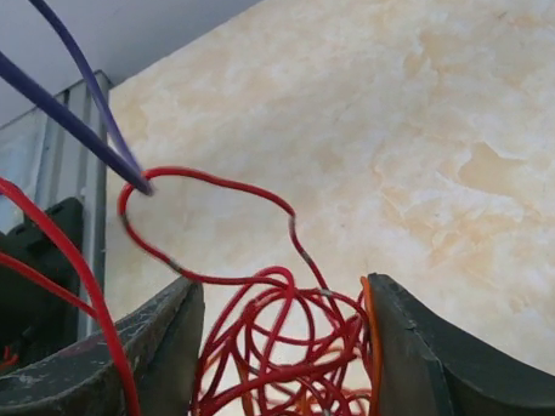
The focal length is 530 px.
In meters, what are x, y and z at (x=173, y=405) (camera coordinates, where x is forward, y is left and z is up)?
(0.102, 0.020, -0.038)

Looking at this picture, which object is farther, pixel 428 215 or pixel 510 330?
pixel 428 215

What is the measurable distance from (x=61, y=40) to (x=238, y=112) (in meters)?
0.260

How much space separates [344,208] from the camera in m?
0.299

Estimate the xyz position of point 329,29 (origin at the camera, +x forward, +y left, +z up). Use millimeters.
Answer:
(427, -43, 145)

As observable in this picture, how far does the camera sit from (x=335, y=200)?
305 millimetres

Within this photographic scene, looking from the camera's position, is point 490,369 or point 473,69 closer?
point 490,369

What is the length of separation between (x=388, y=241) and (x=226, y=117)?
0.195 metres

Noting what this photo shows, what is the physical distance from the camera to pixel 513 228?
0.242 metres

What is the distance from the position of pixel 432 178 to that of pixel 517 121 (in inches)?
2.21

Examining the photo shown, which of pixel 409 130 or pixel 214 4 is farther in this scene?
pixel 214 4

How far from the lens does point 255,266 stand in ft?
0.993

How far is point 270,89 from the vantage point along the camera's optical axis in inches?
16.15

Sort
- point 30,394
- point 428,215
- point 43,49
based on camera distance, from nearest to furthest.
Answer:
point 30,394 < point 428,215 < point 43,49

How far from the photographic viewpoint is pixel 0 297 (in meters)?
0.318

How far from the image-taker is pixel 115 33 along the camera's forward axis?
1.830 ft

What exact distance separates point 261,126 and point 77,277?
0.166 metres

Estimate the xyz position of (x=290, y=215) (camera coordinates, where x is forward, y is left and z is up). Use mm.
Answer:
(312, -8, -4)

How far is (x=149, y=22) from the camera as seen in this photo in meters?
0.557

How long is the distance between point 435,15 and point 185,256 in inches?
9.66

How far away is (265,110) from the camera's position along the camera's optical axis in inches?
15.60

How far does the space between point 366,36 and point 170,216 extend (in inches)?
7.81

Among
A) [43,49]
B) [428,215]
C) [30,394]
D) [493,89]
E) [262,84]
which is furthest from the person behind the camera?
[43,49]
